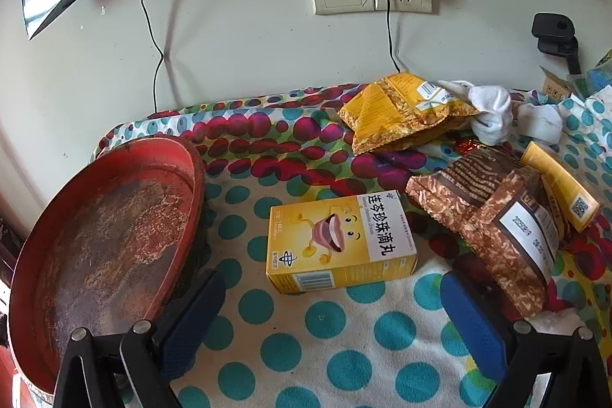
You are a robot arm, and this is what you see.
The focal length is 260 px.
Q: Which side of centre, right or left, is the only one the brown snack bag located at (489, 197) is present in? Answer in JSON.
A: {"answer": "right"}
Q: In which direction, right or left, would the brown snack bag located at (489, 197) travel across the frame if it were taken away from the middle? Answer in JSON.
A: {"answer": "right"}
